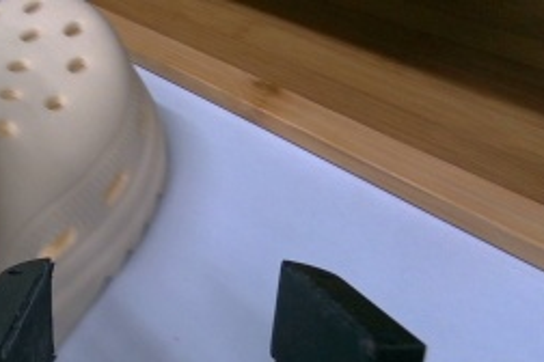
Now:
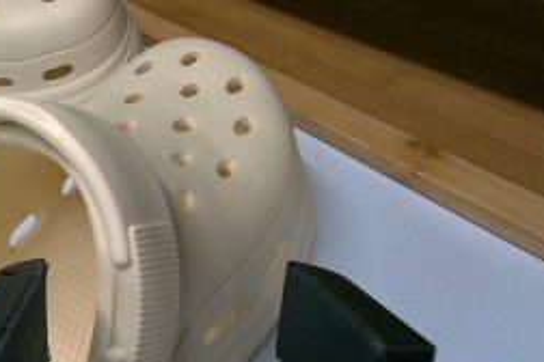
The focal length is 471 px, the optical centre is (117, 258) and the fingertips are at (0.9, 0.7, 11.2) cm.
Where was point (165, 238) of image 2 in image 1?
out of view
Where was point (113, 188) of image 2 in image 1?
out of view
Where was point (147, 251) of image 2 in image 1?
out of view
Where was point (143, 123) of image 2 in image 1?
out of view
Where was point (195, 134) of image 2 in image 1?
[28, 73]
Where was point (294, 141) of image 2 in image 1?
[137, 81]
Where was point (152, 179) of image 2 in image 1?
out of view
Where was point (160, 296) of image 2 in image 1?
out of view
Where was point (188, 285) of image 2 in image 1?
[8, 204]
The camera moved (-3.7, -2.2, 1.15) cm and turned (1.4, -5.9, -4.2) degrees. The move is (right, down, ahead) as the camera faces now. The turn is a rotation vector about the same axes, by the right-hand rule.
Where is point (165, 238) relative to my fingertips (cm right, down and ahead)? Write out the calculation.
Same point in image 1: out of view, so can't triangulate
Depth ≈ 11.3 cm
Right of the camera = (x − centre x) × depth / focal length = (165 − 117) × 11.3 / 471 = 1.2 cm
Down from the camera = (y − centre y) × depth / focal length = (238 − 258) × 11.3 / 471 = -0.5 cm
From the fingertips = (right, down, depth) − fingertips = (1.2, -0.5, 11.3) − (0.9, 0.7, 11.2) = (0.3, -1.2, 0.1) cm
Would the fingertips close on that exact spot? maybe
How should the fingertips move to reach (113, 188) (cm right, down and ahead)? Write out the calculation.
Same point in image 1: out of view, so can't triangulate
Depth ≈ 10.7 cm
Right of the camera = (x − centre x) × depth / focal length = (113 − 117) × 10.7 / 471 = -0.1 cm
Down from the camera = (y − centre y) × depth / focal length = (188 − 258) × 10.7 / 471 = -1.6 cm
From the fingertips = (right, down, depth) − fingertips = (-0.1, -1.6, 10.7) − (0.9, 0.7, 11.2) = (-1.0, -2.3, -0.5) cm
Would the fingertips close on that exact spot? no
